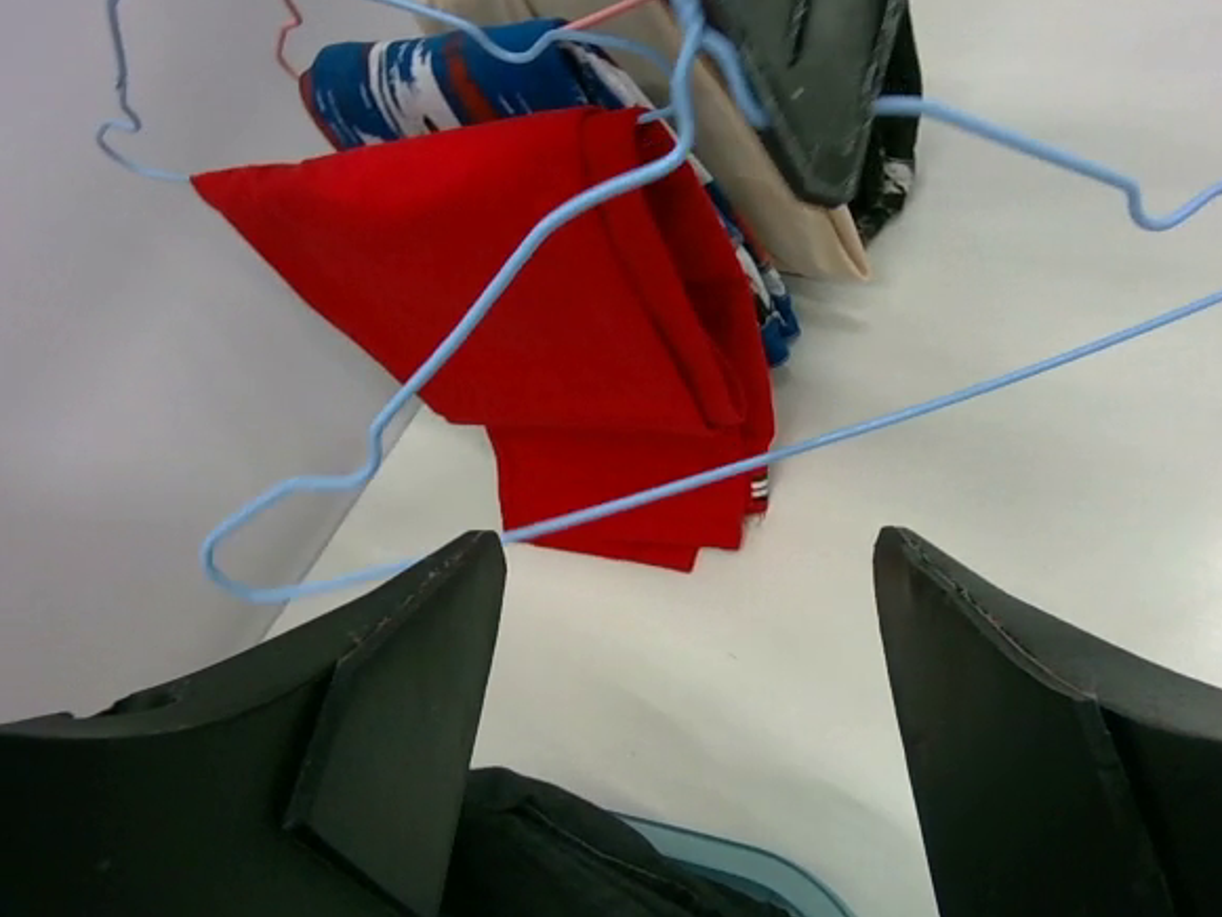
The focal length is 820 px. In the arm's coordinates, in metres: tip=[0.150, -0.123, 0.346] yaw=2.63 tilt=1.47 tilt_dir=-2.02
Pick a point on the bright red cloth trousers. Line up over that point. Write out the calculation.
Bright red cloth trousers: at (566, 299)
Going straight down, the gripper lands at: (1035, 825)
Gap right in the image ≈ -0.142 m
Gap up in the image ≈ 0.230 m
Image right, in the arm's axes = (cos(yaw), sin(yaw)) = (cos(2.63), sin(2.63)) = (-0.872, 0.490)
Image up, in the arm's axes = (-sin(yaw), cos(yaw)) = (-0.490, -0.872)
Move = gap right * image right + gap up * image up = -0.142 * (-0.872, 0.490) + 0.230 * (-0.490, -0.872) = (0.011, -0.270) m
New position = tip + move = (0.150, -0.123) + (0.011, -0.270) = (0.161, -0.393) m
Length of the move = sqrt(0.011^2 + (-0.270)^2) = 0.270 m
Already lined up (within 0.02 m)? 0.270 >= 0.02, so no
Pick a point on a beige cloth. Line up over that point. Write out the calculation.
Beige cloth: at (806, 236)
Going straight down, the gripper lands at: (1035, 825)
Gap right in the image ≈ -0.051 m
Gap up in the image ≈ 0.344 m
Image right, in the arm's axes = (cos(yaw), sin(yaw)) = (cos(2.63), sin(2.63)) = (-0.872, 0.490)
Image up, in the arm's axes = (-sin(yaw), cos(yaw)) = (-0.490, -0.872)
Move = gap right * image right + gap up * image up = -0.051 * (-0.872, 0.490) + 0.344 * (-0.490, -0.872) = (-0.124, -0.325) m
New position = tip + move = (0.150, -0.123) + (-0.124, -0.325) = (0.026, -0.448) m
Length of the move = sqrt((-0.124)^2 + (-0.325)^2) = 0.348 m
Already lined up (within 0.02 m)? 0.348 >= 0.02, so no
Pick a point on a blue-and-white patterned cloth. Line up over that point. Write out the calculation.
Blue-and-white patterned cloth: at (449, 78)
Going straight down, the gripper lands at: (1035, 825)
Gap right in the image ≈ -0.166 m
Gap up in the image ≈ 0.330 m
Image right, in the arm's axes = (cos(yaw), sin(yaw)) = (cos(2.63), sin(2.63)) = (-0.872, 0.490)
Image up, in the arm's axes = (-sin(yaw), cos(yaw)) = (-0.490, -0.872)
Move = gap right * image right + gap up * image up = -0.166 * (-0.872, 0.490) + 0.330 * (-0.490, -0.872) = (-0.017, -0.369) m
New position = tip + move = (0.150, -0.123) + (-0.017, -0.369) = (0.133, -0.492) m
Length of the move = sqrt((-0.017)^2 + (-0.369)^2) = 0.369 m
Already lined up (within 0.02 m)? 0.369 >= 0.02, so no
